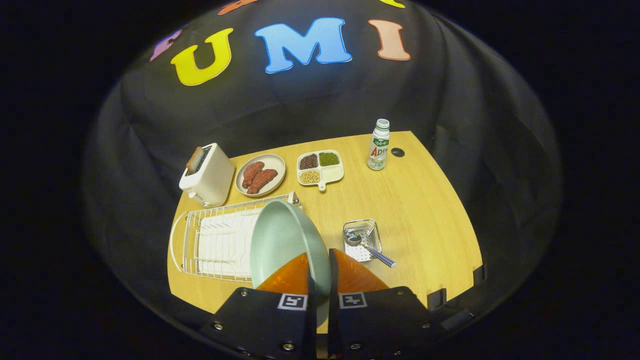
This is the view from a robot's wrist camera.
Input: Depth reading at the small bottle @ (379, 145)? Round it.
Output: 44 centimetres
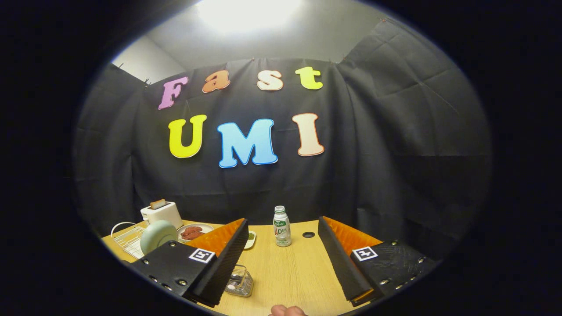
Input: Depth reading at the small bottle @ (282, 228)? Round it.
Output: 46 centimetres
